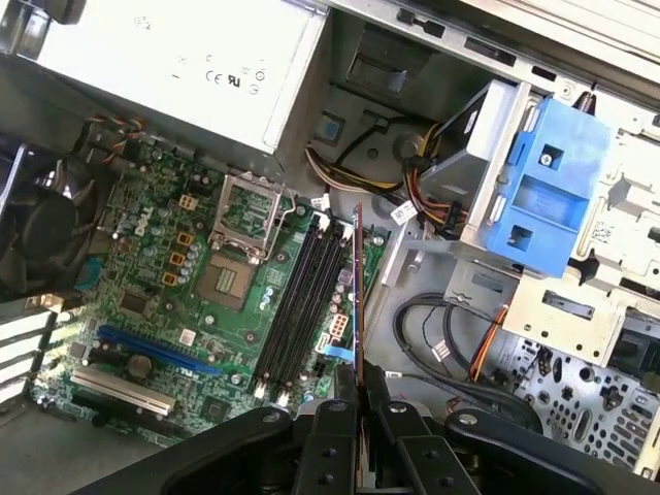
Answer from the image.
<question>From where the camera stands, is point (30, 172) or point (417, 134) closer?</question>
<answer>point (30, 172)</answer>
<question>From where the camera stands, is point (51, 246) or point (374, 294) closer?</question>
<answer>point (51, 246)</answer>
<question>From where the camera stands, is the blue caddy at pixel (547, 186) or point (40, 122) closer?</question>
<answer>blue caddy at pixel (547, 186)</answer>
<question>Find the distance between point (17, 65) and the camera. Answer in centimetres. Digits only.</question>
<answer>20.8</answer>
